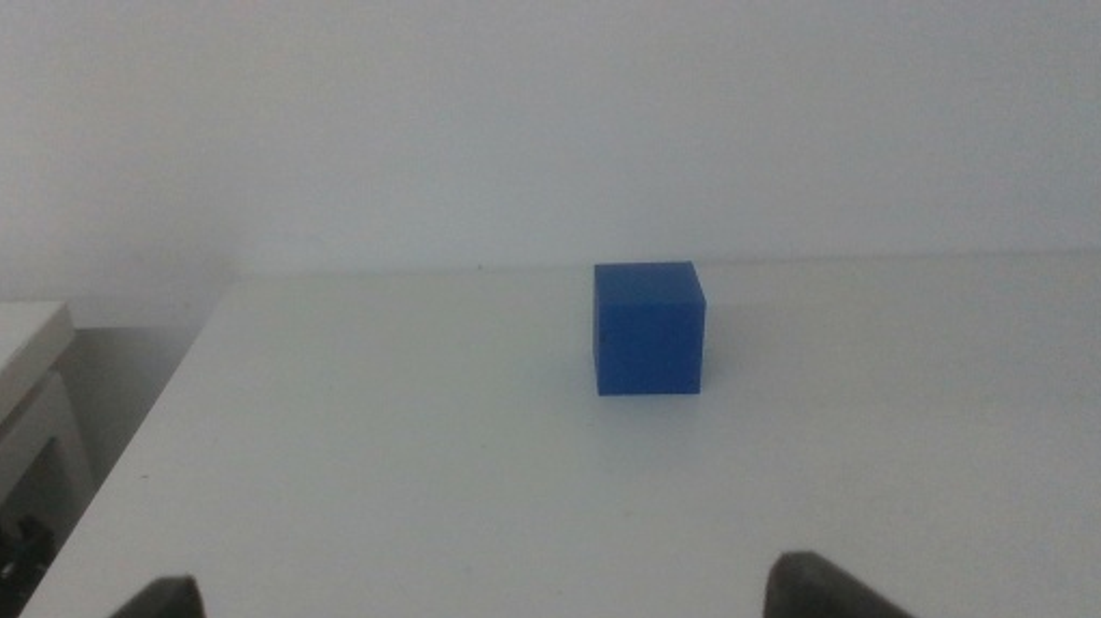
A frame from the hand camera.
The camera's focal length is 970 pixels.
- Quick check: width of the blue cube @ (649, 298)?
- 5.0 cm
